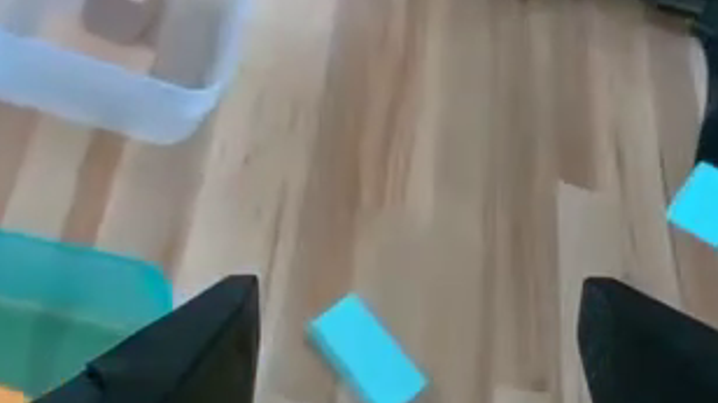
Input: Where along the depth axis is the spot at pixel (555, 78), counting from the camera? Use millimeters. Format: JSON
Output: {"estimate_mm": 538}
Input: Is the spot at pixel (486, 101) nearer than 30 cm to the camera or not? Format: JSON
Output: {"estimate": false}
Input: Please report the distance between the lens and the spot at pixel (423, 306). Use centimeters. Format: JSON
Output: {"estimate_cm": 42.0}
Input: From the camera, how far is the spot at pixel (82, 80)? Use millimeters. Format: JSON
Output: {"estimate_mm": 358}
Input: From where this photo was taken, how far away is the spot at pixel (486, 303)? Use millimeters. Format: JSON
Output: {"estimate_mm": 434}
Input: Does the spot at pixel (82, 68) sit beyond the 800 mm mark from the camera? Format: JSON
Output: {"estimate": false}
